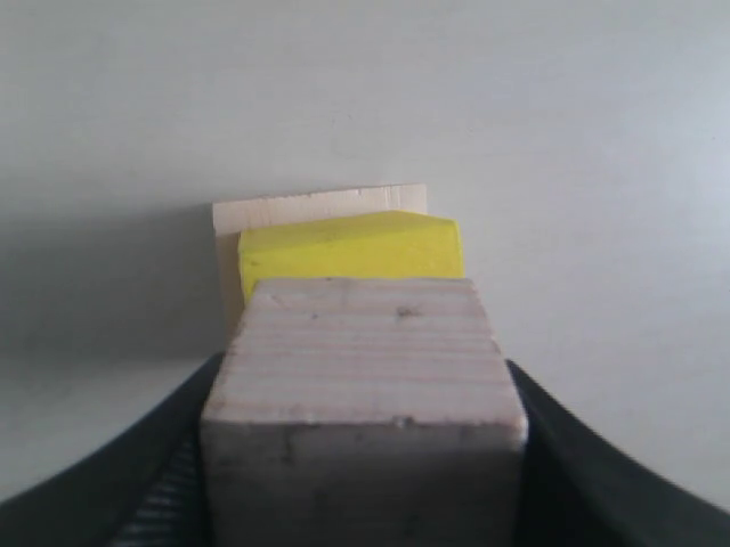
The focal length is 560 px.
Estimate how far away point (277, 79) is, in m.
0.27
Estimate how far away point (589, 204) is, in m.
0.31
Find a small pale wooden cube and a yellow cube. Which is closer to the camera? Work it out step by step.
Small pale wooden cube: pixel (366, 422), depth ≈ 7.8 cm
Yellow cube: pixel (391, 244), depth ≈ 15.0 cm
Compare the depths: 7.8 < 15.0
Closer to the camera: small pale wooden cube
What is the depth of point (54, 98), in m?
0.26
